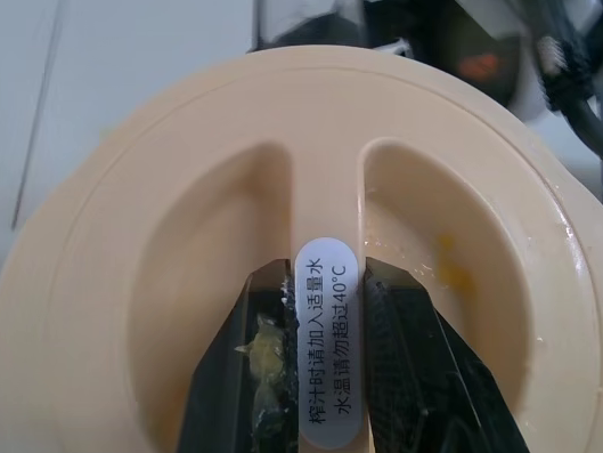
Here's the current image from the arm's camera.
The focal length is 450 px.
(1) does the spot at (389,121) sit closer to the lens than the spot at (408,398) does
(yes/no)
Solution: No.
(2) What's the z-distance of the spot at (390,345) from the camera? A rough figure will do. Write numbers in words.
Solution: Three inches.
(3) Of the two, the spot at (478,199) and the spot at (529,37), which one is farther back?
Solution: The spot at (529,37).
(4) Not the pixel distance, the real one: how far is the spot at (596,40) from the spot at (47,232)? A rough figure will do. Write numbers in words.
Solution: Six inches.
